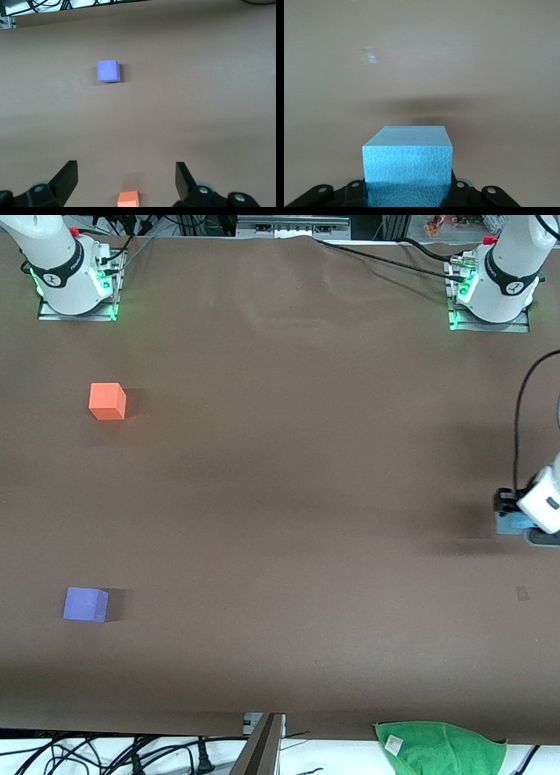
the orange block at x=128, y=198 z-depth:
55.2 centimetres
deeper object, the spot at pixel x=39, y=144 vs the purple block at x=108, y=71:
the spot at pixel x=39, y=144
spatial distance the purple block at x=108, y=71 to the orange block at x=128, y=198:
42.2 centimetres
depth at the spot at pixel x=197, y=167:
57.5 centimetres
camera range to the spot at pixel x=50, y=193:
10.5 centimetres
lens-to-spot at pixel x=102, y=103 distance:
58.1 centimetres
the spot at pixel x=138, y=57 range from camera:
56.8 centimetres
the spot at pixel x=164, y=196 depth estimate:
58.6 centimetres
